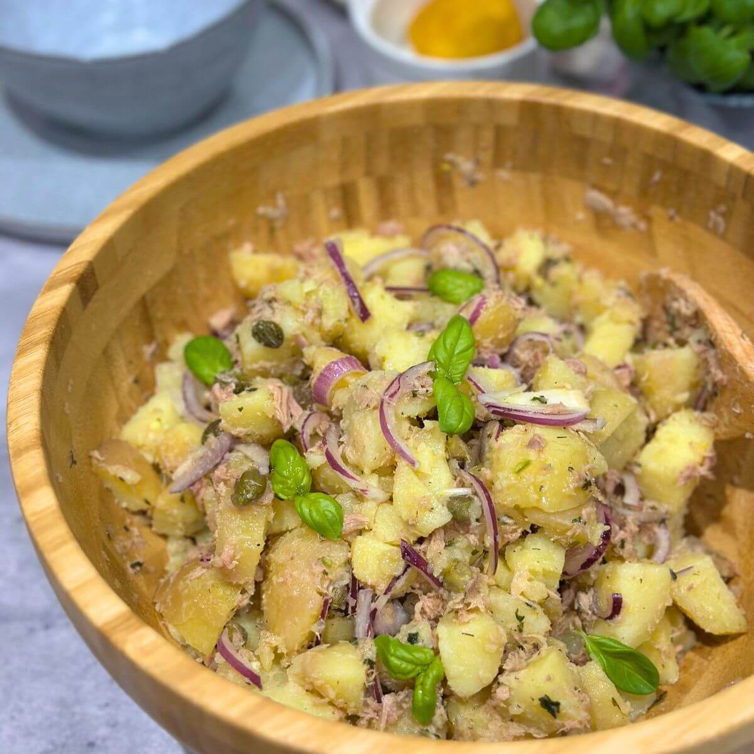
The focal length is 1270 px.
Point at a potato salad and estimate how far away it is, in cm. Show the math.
Location: (435, 487)
Edges: (105, 442), (734, 565)
Size in pixels = sqrt((734 - 105)^2 + (565 - 442)^2) = 641 px
Real size ≈ 22.0 cm
Depth = focal length * real size / size in pixels = 1270 * 22.0 / 641 = 43.6 cm
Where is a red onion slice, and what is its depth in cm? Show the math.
Location: (532, 411)
Edges: (476, 398), (584, 418)
Size in pixels = sqrt((584 - 476)^2 + (418 - 398)^2) = 110 px
Real size ≈ 3.7 cm
Depth = focal length * real size / size in pixels = 1270 * 3.7 / 110 = 42.7 cm
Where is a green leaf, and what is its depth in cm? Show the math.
Location: (622, 664)
Edges: (579, 632), (656, 689)
Size in pixels = sqrt((656 - 579)^2 + (689 - 632)^2) = 96 px
Real size ≈ 3.2 cm
Depth = focal length * real size / size in pixels = 1270 * 3.2 / 96 = 42.3 cm
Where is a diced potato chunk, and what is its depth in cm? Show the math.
Location: (299, 584)
Edges: (284, 648), (314, 532)
Size in pixels = sqrt((314 - 284)^2 + (648 - 532)^2) = 120 px
Real size ≈ 4.0 cm
Depth = focal length * real size / size in pixels = 1270 * 4.0 / 120 = 42.3 cm
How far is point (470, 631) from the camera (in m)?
0.405
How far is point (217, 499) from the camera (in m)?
0.444
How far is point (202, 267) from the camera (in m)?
0.523
